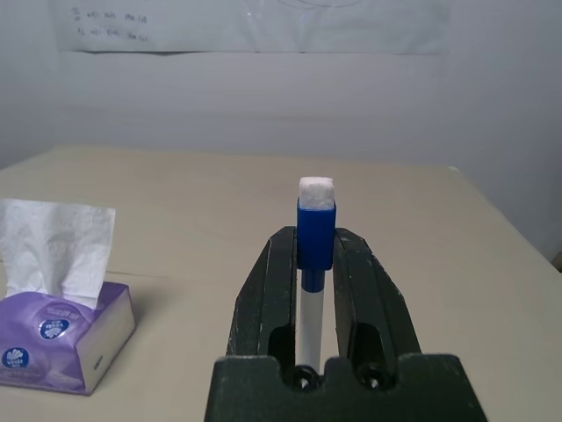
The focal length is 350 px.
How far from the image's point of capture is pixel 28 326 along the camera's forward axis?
0.310 metres

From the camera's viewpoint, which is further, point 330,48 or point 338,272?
point 330,48

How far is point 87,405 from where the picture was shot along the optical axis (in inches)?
12.41

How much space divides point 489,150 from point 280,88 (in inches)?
33.90

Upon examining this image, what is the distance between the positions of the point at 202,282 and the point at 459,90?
1.241m

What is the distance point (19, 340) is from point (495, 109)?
1526 millimetres

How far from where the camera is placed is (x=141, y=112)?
1455 millimetres

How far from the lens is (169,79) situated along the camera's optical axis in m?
1.386

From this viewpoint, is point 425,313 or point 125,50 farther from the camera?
point 125,50

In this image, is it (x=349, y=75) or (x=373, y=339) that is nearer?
(x=373, y=339)

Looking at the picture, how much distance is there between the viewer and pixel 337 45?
1263 mm

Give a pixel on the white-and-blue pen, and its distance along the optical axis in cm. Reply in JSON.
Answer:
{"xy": [314, 238], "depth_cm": 11.9}

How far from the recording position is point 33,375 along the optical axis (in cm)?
31.3

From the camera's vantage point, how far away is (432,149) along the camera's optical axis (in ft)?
4.541

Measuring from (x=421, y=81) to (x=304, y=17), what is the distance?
0.491 m

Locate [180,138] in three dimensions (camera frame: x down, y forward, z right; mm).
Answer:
(-303, 1481, -409)

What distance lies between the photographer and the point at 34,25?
136.4 cm

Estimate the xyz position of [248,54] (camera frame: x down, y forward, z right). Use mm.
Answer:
(-586, 1314, -104)
